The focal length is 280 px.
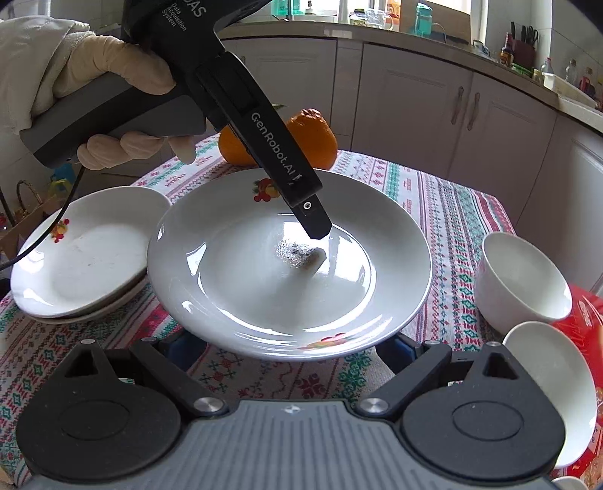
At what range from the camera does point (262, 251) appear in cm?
18.4

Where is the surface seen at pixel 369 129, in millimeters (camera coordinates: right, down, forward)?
(273, -459, 897)

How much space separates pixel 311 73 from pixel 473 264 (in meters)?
0.866

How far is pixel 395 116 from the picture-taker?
2.736 ft

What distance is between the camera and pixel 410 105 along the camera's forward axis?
79.0 centimetres

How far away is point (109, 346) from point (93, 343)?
4.96 inches

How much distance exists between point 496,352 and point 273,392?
132 millimetres

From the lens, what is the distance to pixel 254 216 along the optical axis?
0.208 m

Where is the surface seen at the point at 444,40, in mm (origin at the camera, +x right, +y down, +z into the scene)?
(682, -979, 824)

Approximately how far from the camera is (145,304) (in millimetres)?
205

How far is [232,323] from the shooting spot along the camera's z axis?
0.456ft

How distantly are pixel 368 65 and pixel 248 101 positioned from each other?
2.946 ft

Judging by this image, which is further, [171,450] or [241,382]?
[241,382]

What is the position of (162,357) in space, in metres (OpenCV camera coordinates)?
(-0.040, 0.030, 0.075)

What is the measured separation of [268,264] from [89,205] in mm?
238

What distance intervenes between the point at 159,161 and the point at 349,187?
4.436 feet

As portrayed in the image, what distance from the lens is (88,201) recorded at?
254 millimetres

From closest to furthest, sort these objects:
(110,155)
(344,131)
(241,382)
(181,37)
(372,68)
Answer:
(181,37) → (110,155) → (241,382) → (372,68) → (344,131)

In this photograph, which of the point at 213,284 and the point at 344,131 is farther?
the point at 344,131

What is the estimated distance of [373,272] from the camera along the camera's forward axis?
172 mm

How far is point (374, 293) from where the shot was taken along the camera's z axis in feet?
0.519

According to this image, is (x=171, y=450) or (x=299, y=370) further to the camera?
(x=299, y=370)

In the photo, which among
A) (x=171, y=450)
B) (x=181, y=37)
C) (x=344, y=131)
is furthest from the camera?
(x=344, y=131)
